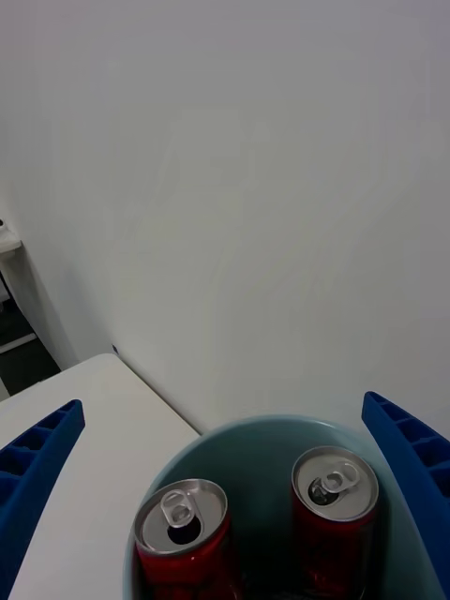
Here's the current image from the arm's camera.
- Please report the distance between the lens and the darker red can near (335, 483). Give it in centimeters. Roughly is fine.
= 23
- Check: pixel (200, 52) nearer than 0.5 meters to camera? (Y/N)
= Y
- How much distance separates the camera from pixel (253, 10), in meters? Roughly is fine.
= 0.21
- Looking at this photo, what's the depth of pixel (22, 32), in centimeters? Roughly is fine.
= 52
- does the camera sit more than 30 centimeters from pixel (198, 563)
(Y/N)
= N
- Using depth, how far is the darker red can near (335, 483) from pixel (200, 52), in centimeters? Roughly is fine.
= 30
